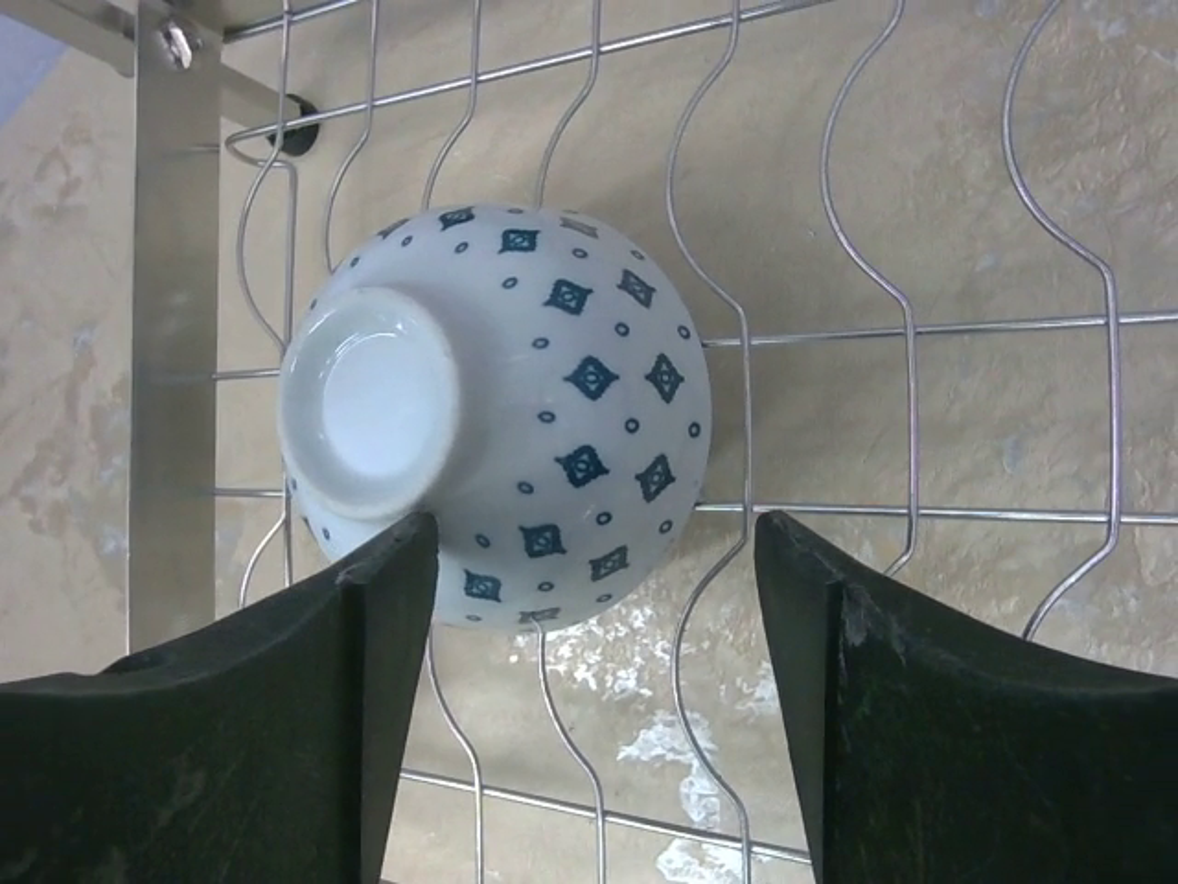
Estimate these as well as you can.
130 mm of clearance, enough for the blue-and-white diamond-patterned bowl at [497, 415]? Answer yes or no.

Yes

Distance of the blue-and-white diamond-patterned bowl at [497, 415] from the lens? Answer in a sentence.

The range from the camera to the blue-and-white diamond-patterned bowl at [497, 415] is 138 mm.

